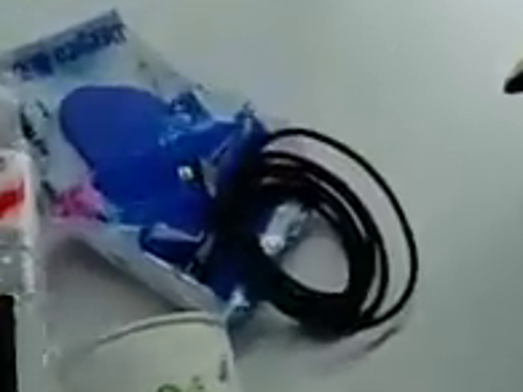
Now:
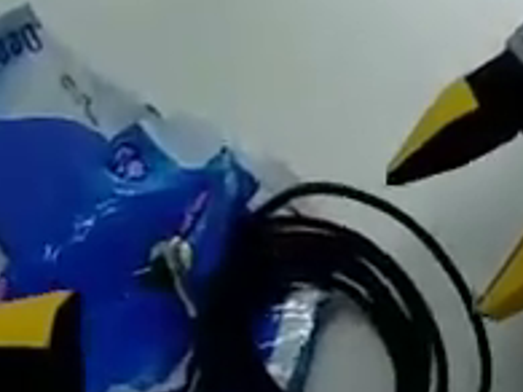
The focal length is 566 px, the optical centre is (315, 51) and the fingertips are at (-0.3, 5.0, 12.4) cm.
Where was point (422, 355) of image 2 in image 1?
[369, 253]
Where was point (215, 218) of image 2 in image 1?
[235, 152]
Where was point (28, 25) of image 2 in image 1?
[115, 25]
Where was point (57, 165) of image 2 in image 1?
[131, 115]
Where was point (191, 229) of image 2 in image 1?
[219, 158]
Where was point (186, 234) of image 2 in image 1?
[215, 161]
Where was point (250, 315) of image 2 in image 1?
[250, 213]
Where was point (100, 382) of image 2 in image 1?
[151, 223]
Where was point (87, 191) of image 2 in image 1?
[151, 131]
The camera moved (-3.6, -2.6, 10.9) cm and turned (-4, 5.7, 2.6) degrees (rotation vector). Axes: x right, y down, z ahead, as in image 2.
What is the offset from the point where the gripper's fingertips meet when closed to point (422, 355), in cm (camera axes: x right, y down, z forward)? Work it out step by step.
In image 1: (369, 253)
Lens distortion: too large to triangulate
Estimated depth ≈ 20.1 cm
Right of the camera ≈ 4.3 cm
Down from the camera ≈ 12.2 cm
From the fingertips = (right, down, depth) − fingertips = (4.3, 12.2, 20.1) − (-0.3, 5.0, 12.4) = (4.6, 7.2, 7.7) cm
Between the fingers? no
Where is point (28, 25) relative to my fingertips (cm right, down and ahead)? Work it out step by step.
In image 1: (115, 25)
Lens distortion: noticeable, but triangulation still works here
With the camera's turn undone = (115, 25) rotated by (4, -5.7, -2.6) degrees = (46, -6)
Shift in y = -6 − 25 = -31 px
Pixels from centre = -6 − 51 = -57 px
Depth = (focal length × move down − pixels from centre × move ahead) / shift = (566 × (-2.6) − (-57) × 10.9) / (-31) = (-1471.6 − (-621.3)) / (-31) = -850.3 / (-31) = 27.4 cm
Right of the camera ≈ -15.3 cm
Down from the camera ≈ -1.4 cm
From the fingertips = (right, down, depth) − fingertips = (-15.3, -1.4, 27.4) − (-0.3, 5.0, 12.4) = (-15.0, -6.4, 15.0) cm
Between the fingers? no
